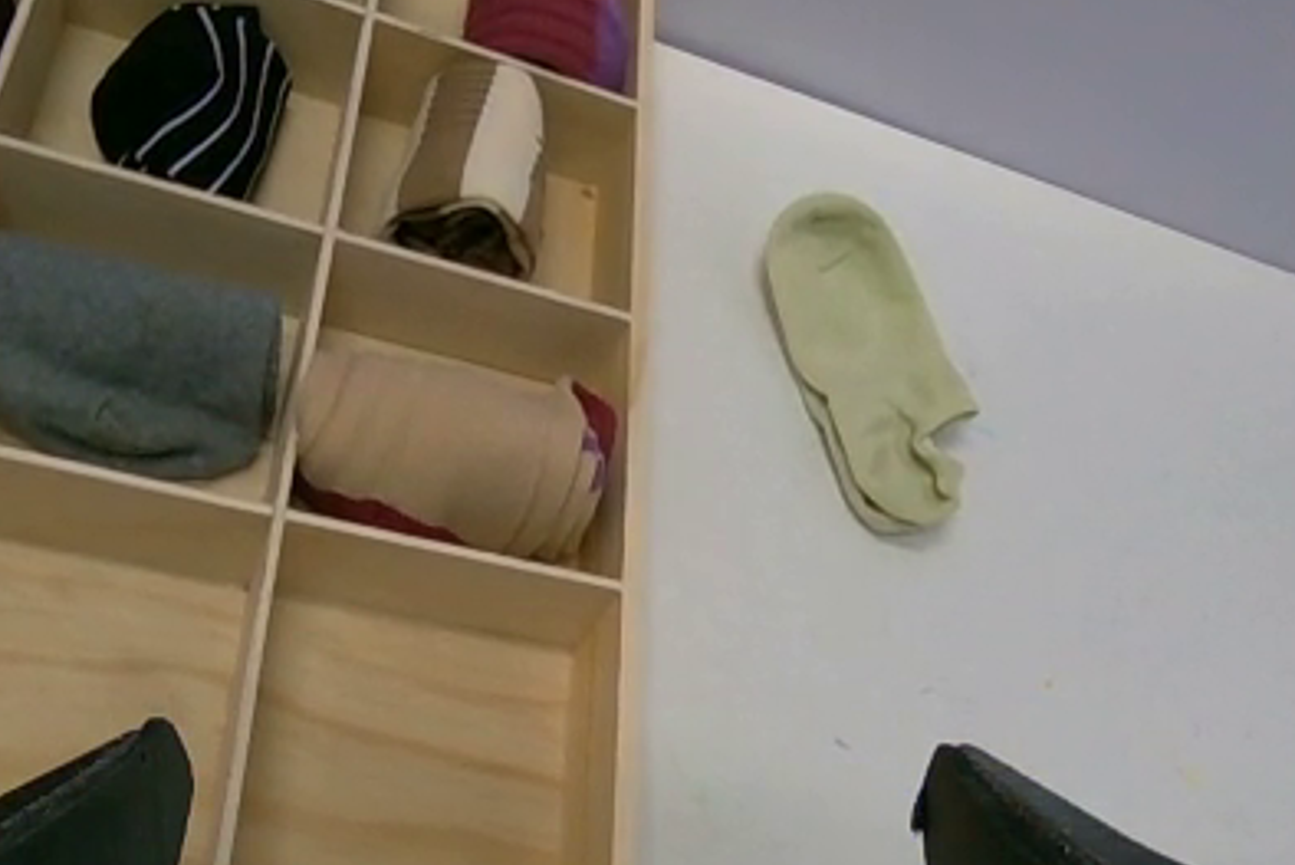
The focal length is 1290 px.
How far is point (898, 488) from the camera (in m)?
0.519
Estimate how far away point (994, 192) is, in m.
0.647
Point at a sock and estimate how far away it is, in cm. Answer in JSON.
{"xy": [882, 389], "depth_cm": 53.9}
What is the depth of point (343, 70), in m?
0.491
